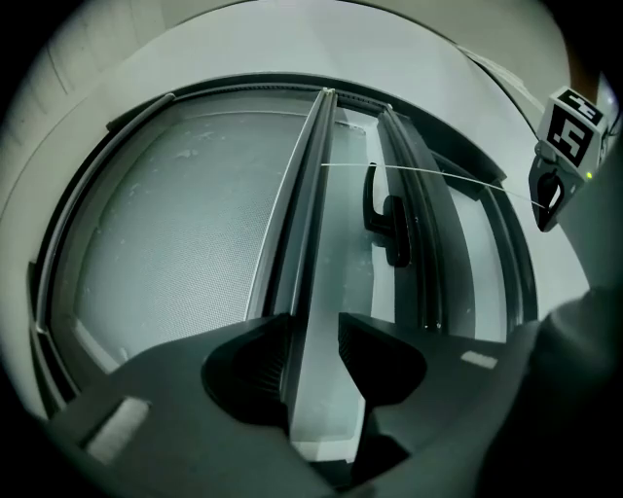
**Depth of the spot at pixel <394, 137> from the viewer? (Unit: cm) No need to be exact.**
25 centimeters.

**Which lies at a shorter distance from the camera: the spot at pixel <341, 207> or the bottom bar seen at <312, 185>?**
The bottom bar seen at <312, 185>.

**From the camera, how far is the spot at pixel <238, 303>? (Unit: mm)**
189 millimeters.

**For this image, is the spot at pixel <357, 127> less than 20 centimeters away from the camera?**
No.

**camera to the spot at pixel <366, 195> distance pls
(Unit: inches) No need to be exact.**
9 inches.

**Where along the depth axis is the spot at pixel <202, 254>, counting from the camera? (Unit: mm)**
205 millimeters.

